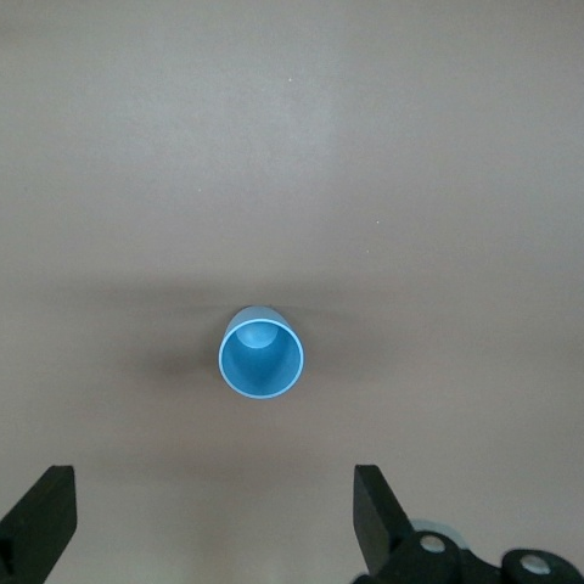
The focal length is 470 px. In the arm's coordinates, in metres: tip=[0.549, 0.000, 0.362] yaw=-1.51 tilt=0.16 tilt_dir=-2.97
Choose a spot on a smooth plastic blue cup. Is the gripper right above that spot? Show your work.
Smooth plastic blue cup: at (262, 353)
Spot straight below the gripper: (230, 272)
Error right in the picture ≈ 0.034 m
Error up in the picture ≈ -0.092 m
Picture right, in the arm's axes = (cos(yaw), sin(yaw)) = (cos(-1.51), sin(-1.51)) = (0.061, -0.998)
Picture up, in the arm's axes = (-sin(yaw), cos(yaw)) = (0.998, 0.061)
Move = error right × picture right + error up × picture up = 0.034 × (0.061, -0.998) + (-0.092) × (0.998, 0.061) = (-0.090, -0.040) m
Target = tip + move = (0.549, 0.000) + (-0.090, -0.040) = (0.459, -0.040) m
Distance to move = √((-0.090)² + (-0.040)²) = 0.098 m
Lined up (within 0.02 m)? 0.098 ≥ 0.02, so no
